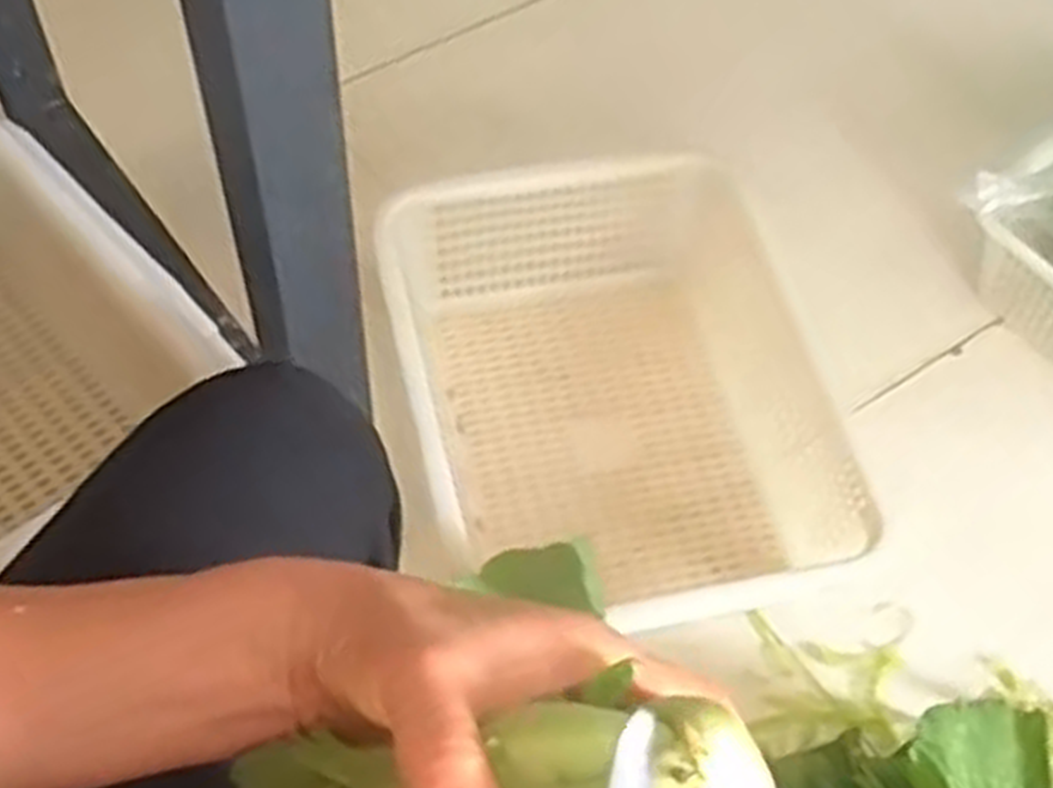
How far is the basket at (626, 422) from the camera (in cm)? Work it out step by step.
Endpoints: (560, 166), (671, 628)
Actual size: about 40.3 cm
Apparent size = sqrt((671 - 560)^2 + (628 - 166)^2) = 475 px
Focal length: about 1210 px
Depth = focal length * actual size / apparent size = 1210 * 40.3 / 475 = 102.7 cm
